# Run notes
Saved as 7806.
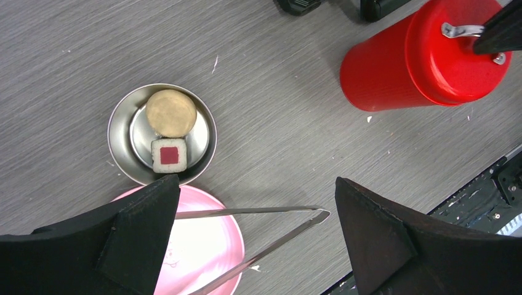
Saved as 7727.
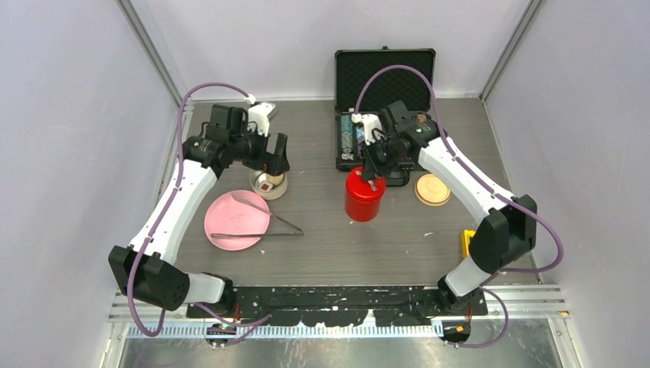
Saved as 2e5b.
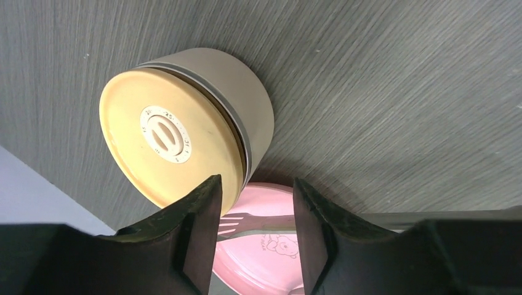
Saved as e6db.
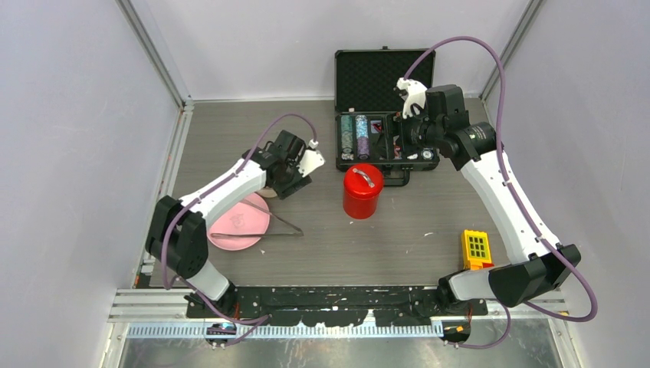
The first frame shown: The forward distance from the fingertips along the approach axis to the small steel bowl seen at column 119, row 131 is thirteen centimetres.
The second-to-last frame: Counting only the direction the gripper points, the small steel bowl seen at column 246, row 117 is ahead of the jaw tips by four centimetres.
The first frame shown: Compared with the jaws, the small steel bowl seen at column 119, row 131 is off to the left.
